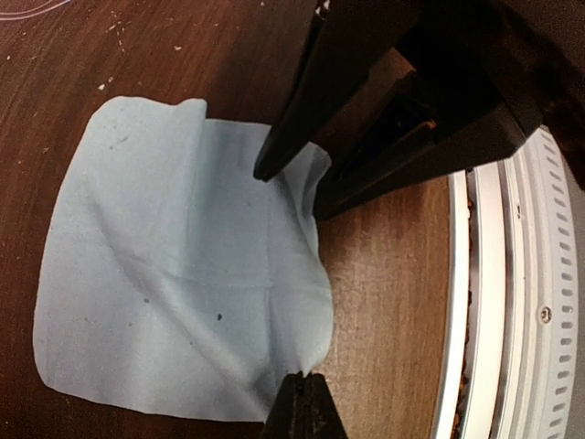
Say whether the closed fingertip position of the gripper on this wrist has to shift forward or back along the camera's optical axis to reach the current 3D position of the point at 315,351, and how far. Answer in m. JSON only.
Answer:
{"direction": "forward", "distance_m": 0.020}

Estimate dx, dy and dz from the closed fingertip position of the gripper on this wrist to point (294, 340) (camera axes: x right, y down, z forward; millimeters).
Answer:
(-3, -10, 19)

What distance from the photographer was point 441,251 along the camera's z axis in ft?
0.455

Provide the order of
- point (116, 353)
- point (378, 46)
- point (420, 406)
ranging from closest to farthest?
point (378, 46)
point (116, 353)
point (420, 406)

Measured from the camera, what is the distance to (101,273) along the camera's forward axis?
4.03 inches

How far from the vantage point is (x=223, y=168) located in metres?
0.124

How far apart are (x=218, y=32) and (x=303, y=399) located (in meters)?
0.176

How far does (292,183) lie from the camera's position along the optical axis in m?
0.128

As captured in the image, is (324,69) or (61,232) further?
(61,232)

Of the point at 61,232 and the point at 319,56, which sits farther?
the point at 61,232

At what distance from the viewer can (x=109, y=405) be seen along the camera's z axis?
9.0cm

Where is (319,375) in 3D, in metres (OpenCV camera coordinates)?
(0.006, 0.046, 0.089)

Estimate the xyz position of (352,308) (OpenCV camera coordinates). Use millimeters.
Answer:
(21, 32, 122)

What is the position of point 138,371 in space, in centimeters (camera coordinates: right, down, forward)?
(-6.1, 5.4, 9.7)

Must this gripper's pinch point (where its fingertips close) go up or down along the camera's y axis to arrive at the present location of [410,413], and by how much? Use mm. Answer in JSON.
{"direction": "down", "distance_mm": 30}

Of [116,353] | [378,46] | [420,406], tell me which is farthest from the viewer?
[420,406]

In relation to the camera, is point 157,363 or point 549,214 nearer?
point 157,363

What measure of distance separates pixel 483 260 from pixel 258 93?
14.3cm

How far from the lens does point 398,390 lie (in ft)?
0.384

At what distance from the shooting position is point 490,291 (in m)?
0.140

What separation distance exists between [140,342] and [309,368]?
2.58 inches

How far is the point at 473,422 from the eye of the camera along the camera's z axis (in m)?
0.120

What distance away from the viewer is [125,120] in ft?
0.391

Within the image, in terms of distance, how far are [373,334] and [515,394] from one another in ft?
0.345

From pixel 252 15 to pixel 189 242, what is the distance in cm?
13.9

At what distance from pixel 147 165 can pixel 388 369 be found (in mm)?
134

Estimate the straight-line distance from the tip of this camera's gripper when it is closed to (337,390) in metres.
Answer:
0.026
